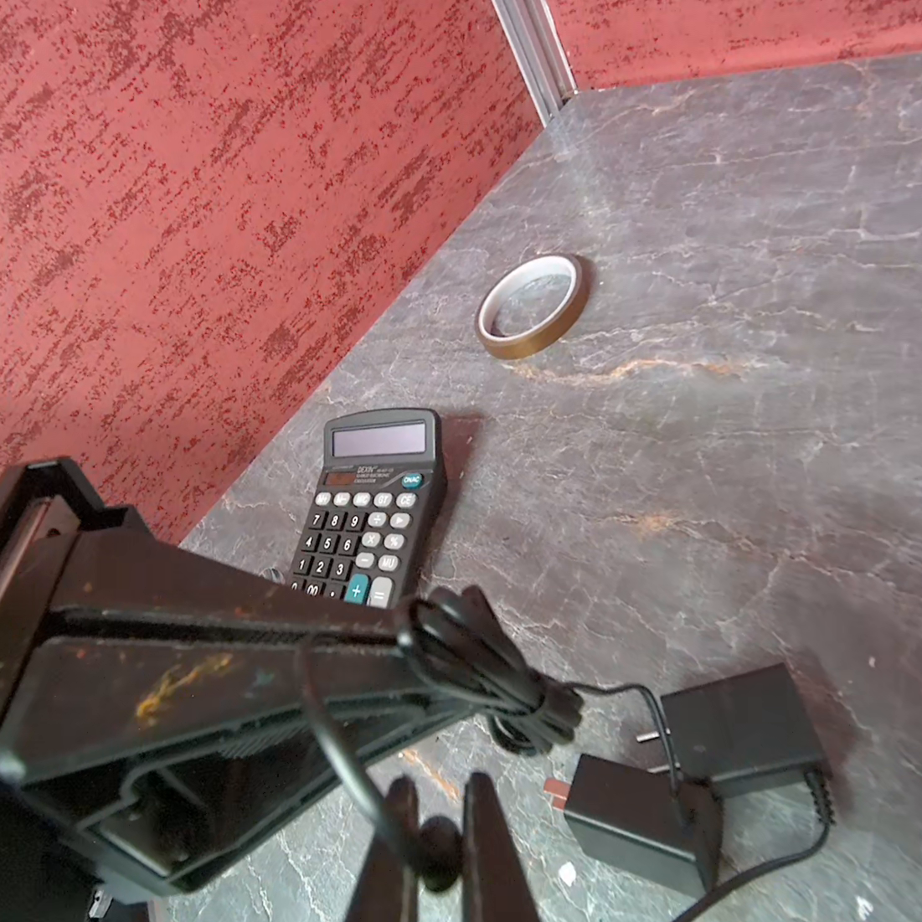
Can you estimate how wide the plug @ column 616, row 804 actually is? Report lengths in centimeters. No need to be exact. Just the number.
4
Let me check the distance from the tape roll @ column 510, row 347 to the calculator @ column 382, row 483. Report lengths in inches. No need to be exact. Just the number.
5
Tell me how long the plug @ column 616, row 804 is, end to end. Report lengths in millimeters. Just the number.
75
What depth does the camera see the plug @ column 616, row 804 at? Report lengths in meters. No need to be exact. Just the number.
0.22
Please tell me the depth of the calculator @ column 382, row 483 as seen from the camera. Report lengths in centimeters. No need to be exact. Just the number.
41
